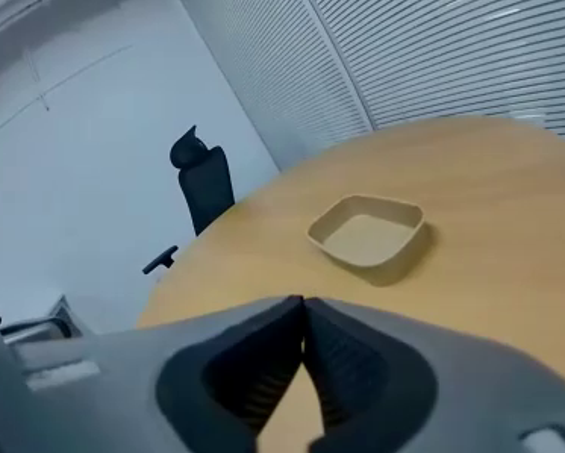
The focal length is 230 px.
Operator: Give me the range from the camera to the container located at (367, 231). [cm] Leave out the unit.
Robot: 40
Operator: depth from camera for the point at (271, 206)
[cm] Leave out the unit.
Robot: 76
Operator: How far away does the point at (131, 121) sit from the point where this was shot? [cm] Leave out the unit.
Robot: 159
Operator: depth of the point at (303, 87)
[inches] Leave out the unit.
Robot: 46
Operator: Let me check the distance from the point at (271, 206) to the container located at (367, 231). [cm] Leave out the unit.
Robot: 41
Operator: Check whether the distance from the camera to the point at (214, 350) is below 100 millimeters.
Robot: yep
